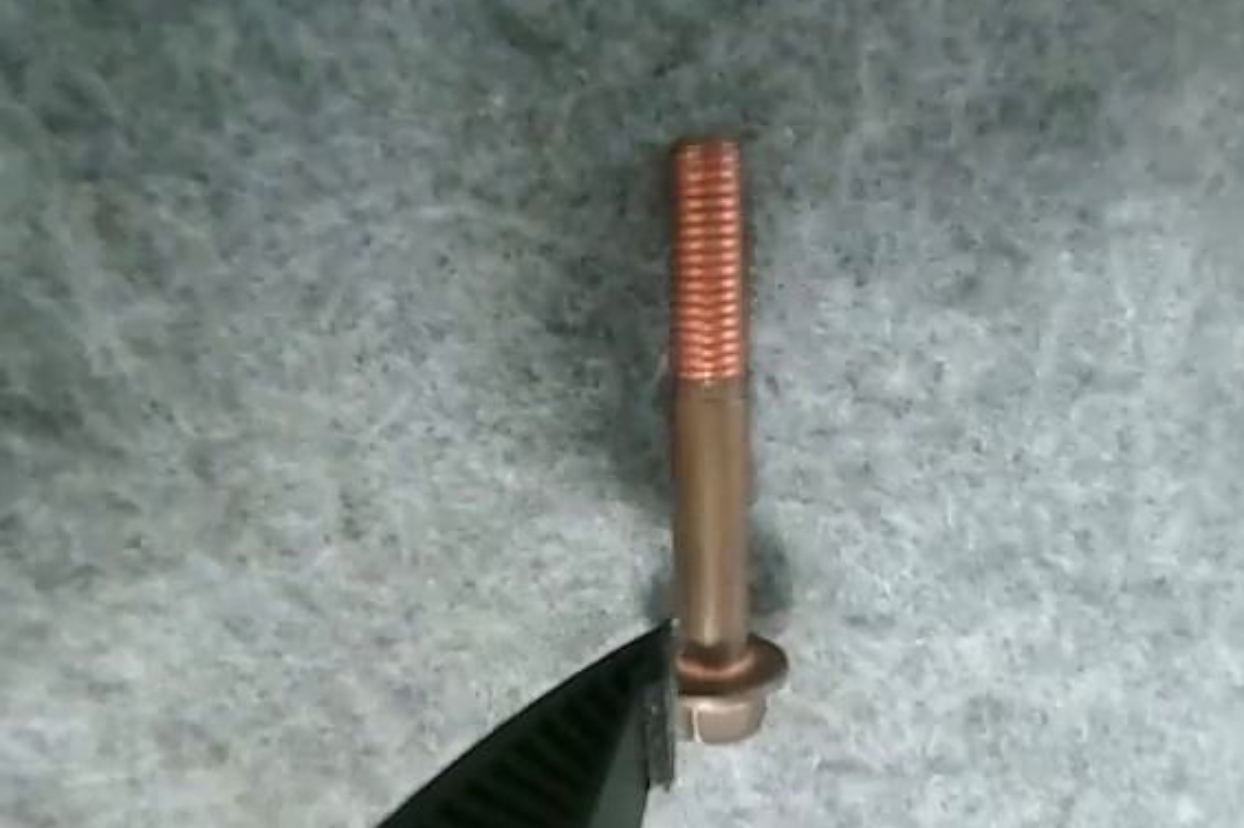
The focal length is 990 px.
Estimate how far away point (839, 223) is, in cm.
12.2
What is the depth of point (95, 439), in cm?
11.6
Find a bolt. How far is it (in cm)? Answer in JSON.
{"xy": [710, 426], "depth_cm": 12.0}
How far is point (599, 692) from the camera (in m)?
0.117
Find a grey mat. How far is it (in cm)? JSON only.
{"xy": [1101, 316], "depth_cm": 13.2}
